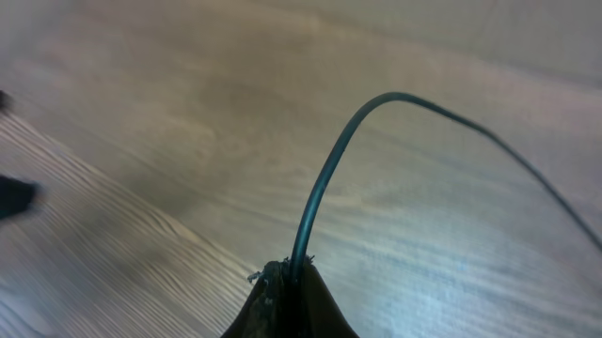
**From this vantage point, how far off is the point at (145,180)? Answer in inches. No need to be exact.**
15in

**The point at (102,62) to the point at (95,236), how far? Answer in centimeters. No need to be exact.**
31cm

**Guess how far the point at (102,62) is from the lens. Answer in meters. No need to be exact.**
0.52m

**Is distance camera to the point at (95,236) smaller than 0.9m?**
yep

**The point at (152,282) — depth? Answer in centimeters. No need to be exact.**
33cm

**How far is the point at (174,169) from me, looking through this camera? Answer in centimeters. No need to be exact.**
39cm

